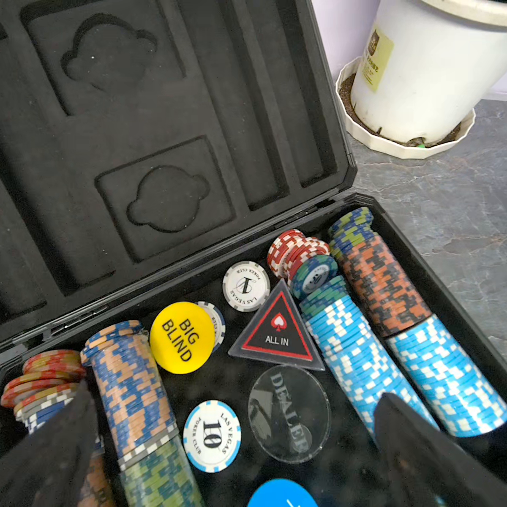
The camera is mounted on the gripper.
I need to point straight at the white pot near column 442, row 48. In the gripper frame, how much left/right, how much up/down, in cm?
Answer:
19.1 cm to the right; 12.4 cm up
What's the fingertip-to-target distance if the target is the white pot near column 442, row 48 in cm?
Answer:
32.8 cm
